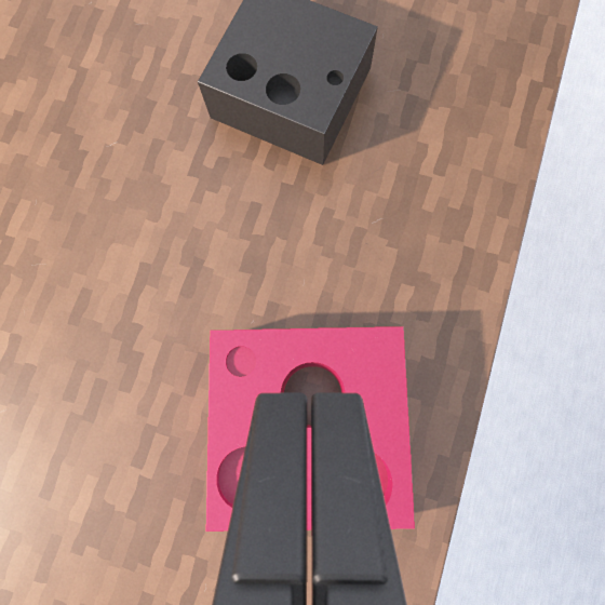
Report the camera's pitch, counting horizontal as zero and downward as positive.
79 deg

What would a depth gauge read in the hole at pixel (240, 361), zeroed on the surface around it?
0.4 centimeters

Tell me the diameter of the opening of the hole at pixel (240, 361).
2.3 centimeters

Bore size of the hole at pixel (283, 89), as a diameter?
2.9 centimeters

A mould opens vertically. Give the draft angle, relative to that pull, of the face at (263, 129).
0 deg

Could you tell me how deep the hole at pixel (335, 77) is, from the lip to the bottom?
0.8 centimeters

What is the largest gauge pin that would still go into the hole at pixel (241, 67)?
2.6 centimeters

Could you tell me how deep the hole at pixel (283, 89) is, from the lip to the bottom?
1.5 centimeters

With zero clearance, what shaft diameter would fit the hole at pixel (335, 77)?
1.4 centimeters

